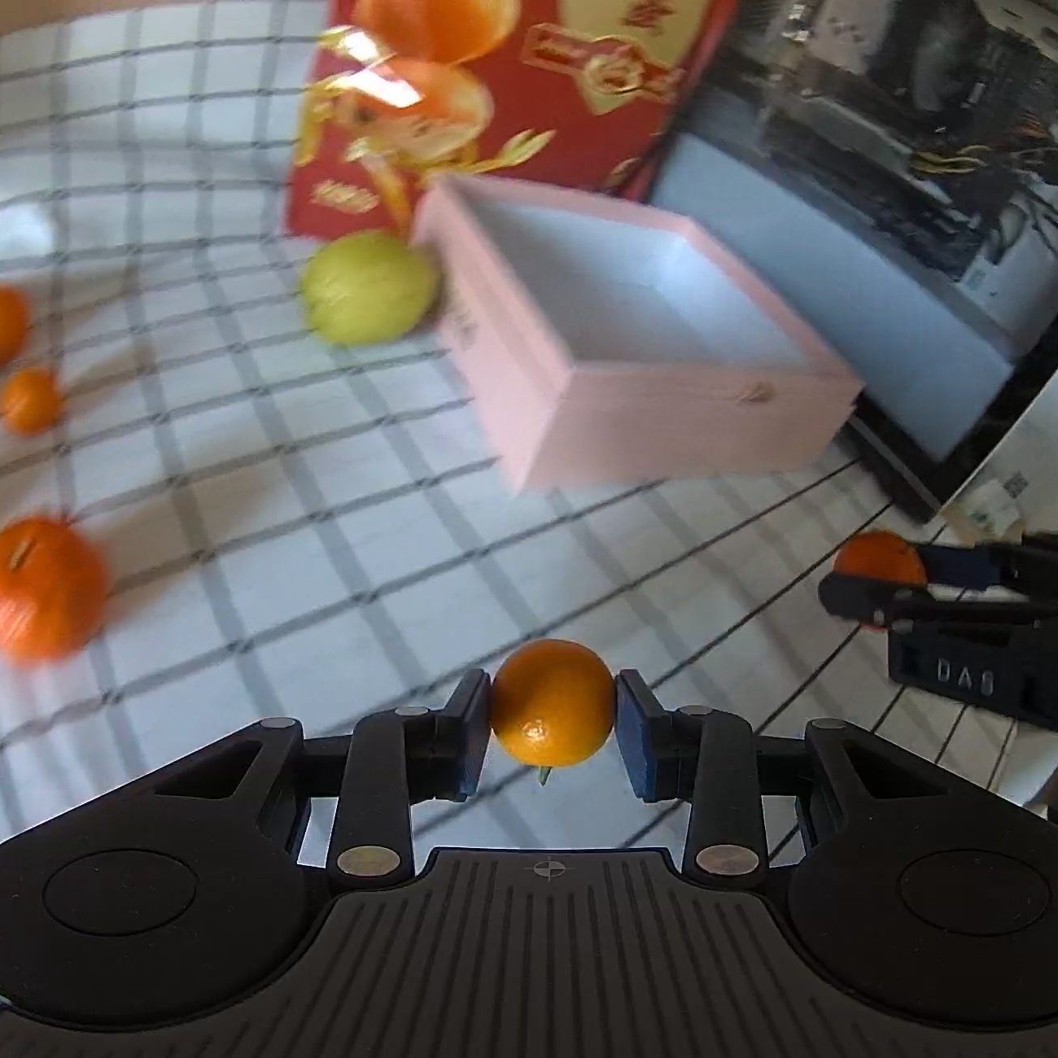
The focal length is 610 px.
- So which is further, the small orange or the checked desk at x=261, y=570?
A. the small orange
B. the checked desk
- B. the checked desk
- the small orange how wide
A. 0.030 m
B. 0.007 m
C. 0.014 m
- A. 0.030 m
